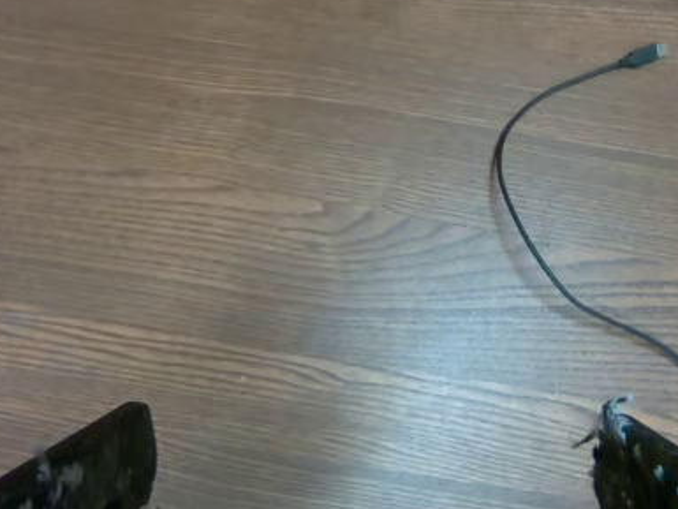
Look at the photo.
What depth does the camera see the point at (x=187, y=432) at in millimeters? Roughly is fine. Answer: Around 428 mm
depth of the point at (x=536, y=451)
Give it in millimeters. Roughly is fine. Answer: Around 422 mm
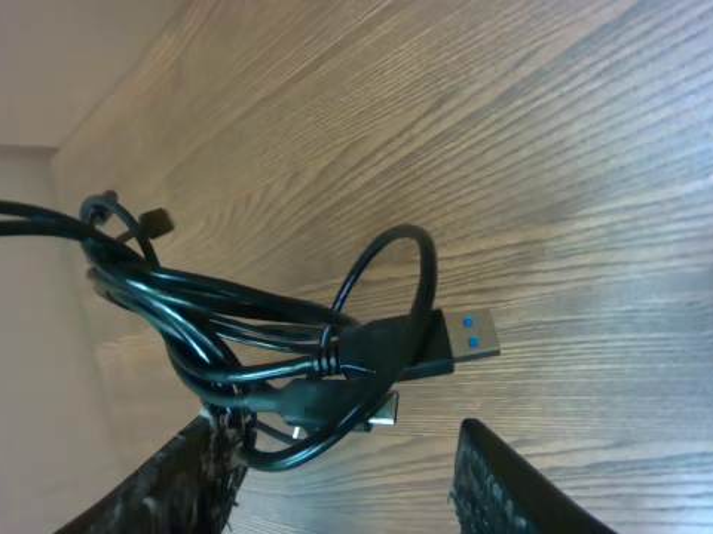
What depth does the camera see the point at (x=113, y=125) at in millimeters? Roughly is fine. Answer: Around 746 mm
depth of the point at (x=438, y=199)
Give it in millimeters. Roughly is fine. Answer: Around 406 mm
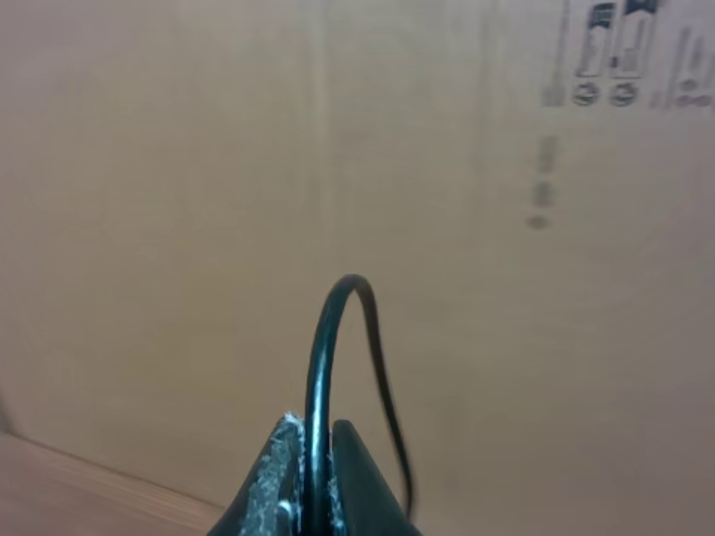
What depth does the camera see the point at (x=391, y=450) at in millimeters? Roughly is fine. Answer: Around 583 mm
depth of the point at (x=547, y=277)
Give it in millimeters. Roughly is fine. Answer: Around 422 mm
